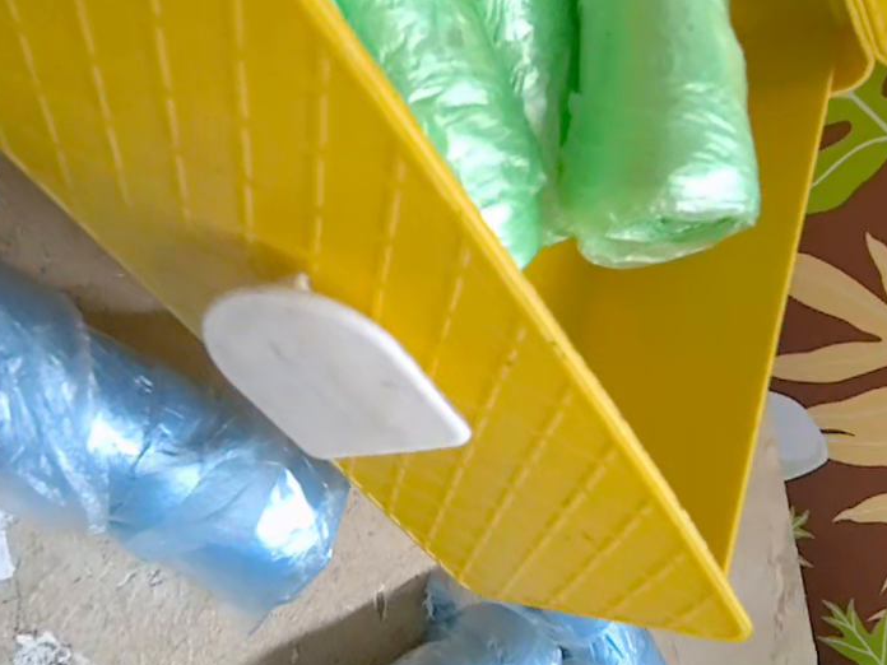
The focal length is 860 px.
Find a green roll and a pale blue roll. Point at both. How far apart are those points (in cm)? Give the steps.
Green roll: at (658, 166), depth ≈ 16.0 cm
Pale blue roll: at (139, 457), depth ≈ 17.5 cm
Offset in the image plane ≈ 11.5 cm
Depth offset = 17.5 - 16.0 = 1.5 cm
Total distance = √(offset in the image plane² + depth offset²) = √(11.5² + 1.5²) = 11.6 cm
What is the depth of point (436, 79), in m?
0.152
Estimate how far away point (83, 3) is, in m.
0.097
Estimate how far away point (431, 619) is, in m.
0.286
